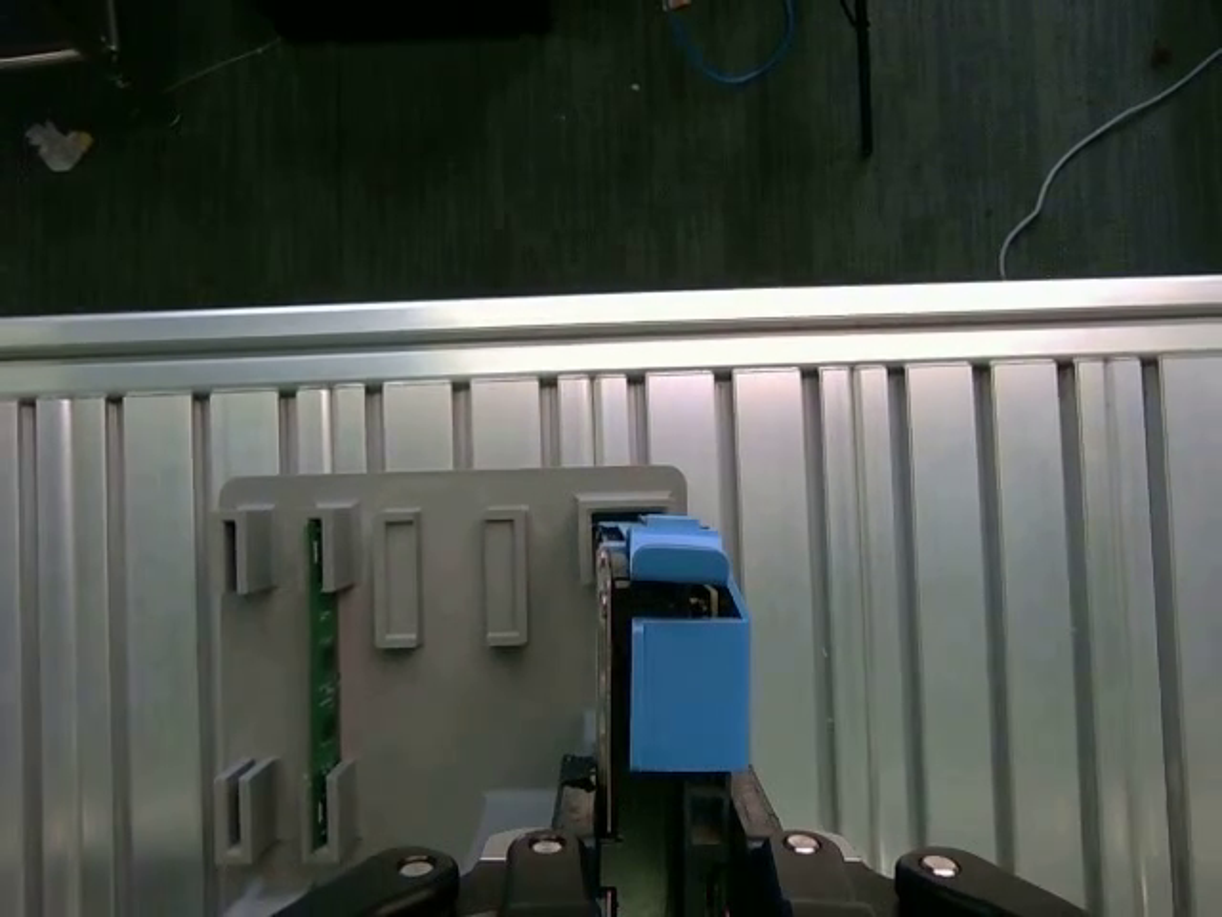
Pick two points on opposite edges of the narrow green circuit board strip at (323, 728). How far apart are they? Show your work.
Real size ~ 13.2 cm
Edges: (322, 526), (325, 843)
Apparent size = sqrt((325 - 322)**2 + (843 - 526)**2) = 317 px
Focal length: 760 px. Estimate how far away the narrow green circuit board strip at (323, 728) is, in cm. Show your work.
Depth = focal length * real size / apparent size = 760 * 13.2 / 317 = 31.6 cm
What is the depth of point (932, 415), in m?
0.344
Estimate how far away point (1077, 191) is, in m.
1.190
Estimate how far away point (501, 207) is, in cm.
115.8
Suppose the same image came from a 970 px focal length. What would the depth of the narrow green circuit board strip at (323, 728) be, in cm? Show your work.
Depth = focal length * real size / apparent size = 970 * 13.2 / 317 = 40.4 cm
